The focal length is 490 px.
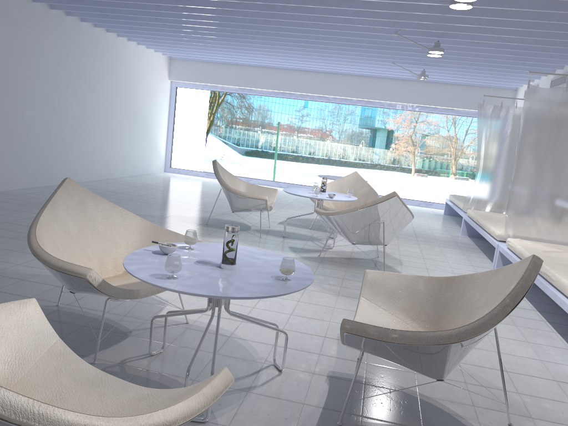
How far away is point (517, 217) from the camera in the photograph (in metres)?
4.84

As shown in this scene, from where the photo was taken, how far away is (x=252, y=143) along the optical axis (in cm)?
1222

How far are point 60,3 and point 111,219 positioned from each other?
4815 millimetres

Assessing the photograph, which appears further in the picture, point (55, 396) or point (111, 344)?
point (111, 344)

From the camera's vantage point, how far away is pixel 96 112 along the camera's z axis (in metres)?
8.17

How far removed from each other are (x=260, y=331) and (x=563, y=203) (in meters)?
3.48

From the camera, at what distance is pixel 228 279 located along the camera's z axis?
6.46 ft

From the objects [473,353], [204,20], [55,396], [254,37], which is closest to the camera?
[55,396]

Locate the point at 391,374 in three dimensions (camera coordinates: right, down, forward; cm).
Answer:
(54, 82, 249)

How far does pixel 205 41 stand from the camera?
815 centimetres

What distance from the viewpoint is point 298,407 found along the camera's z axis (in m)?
2.08

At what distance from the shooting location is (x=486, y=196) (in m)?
6.97

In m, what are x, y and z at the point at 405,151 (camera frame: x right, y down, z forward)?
(2.84, -1.43, 11.51)

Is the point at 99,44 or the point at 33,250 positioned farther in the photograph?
the point at 99,44

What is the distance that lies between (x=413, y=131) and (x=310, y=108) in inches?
97.7

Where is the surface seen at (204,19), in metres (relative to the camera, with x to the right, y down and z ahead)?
(-1.02, -2.49, 6.34)

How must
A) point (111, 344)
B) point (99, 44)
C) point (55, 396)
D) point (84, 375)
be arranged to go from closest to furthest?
point (55, 396) < point (84, 375) < point (111, 344) < point (99, 44)

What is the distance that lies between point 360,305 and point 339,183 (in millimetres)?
4210

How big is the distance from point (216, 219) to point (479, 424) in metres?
4.38

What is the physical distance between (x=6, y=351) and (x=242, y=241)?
11.8ft

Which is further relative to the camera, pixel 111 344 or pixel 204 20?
pixel 204 20

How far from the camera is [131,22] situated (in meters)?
7.28

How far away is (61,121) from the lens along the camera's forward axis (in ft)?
24.0
